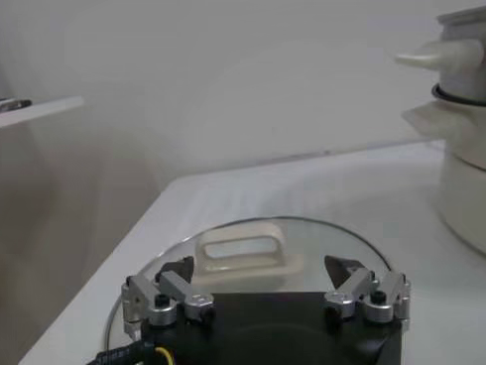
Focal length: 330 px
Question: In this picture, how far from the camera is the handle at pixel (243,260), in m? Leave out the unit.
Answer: 0.322

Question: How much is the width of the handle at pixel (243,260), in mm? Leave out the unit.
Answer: 44

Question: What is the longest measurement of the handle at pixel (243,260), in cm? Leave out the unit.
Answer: 8.5

